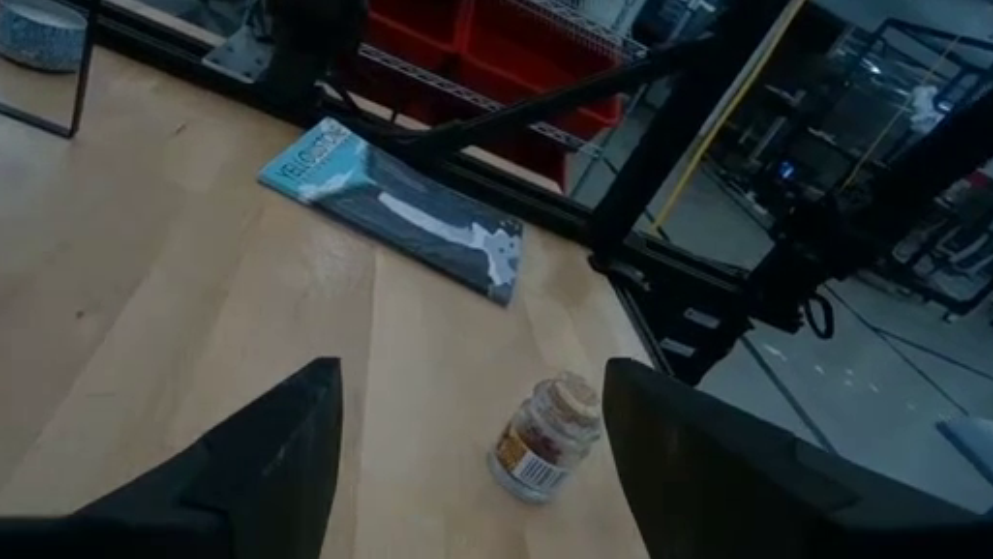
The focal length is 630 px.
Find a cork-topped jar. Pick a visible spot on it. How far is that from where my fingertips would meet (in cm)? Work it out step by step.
Where the fingertips would meet: pixel (477, 390), depth ≈ 11.0 cm
Cork-topped jar: pixel (544, 438), depth ≈ 30.5 cm
Ahead = object depth - fingertip depth = 30.5 - 11.0 = 19.5 cm
Right of the fingertips ≈ 5.1 cm
Down from the fingertips ≈ 5.8 cm
Total distance = √(ahead² + right² + down²) = √(19.5² + 5.1² + 5.8²) = 21.0 cm
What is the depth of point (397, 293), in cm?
42.8
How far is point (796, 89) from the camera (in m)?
4.638
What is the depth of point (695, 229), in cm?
350.9
